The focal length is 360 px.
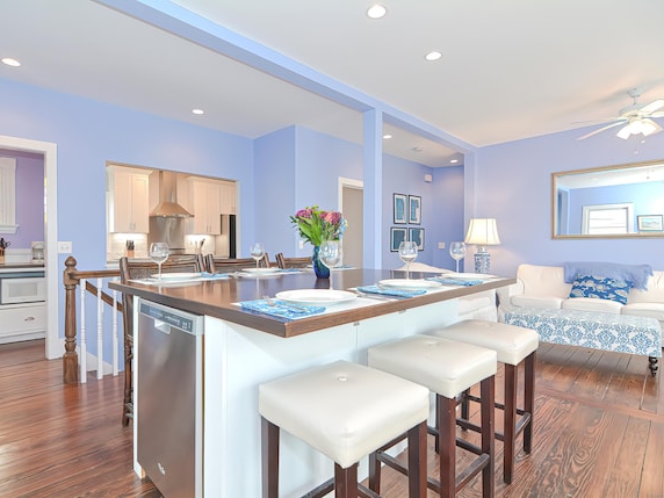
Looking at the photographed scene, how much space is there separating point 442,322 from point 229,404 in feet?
4.47

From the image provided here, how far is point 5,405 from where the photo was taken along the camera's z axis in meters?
2.25

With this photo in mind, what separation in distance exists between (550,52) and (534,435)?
2.73m

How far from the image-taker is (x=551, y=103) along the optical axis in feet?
12.5

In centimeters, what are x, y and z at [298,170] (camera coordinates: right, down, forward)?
(-42, -98, 443)

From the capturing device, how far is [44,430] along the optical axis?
77.0 inches

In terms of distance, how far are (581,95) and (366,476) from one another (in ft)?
13.1

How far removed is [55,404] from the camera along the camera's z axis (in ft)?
7.49

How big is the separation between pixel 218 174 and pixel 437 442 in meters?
3.92

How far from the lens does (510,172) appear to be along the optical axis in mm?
5186

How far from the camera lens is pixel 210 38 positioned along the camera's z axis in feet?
7.56

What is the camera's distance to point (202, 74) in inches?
120

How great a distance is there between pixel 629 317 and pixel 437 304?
242 cm

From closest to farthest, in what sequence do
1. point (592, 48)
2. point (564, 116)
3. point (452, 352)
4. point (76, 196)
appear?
point (452, 352)
point (592, 48)
point (76, 196)
point (564, 116)

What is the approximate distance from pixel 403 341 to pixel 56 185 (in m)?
3.60

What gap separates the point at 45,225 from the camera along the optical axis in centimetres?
328

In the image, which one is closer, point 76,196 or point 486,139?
point 76,196

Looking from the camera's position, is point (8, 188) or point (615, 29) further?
point (8, 188)

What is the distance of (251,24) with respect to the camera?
2.34 m

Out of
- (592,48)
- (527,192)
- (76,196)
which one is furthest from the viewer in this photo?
(527,192)

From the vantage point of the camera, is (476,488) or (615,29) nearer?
(476,488)

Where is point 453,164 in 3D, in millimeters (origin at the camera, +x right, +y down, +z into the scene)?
(2206, -1547, 6582)

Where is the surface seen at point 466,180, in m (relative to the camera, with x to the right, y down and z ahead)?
(2.06, -1.06, 5.57)
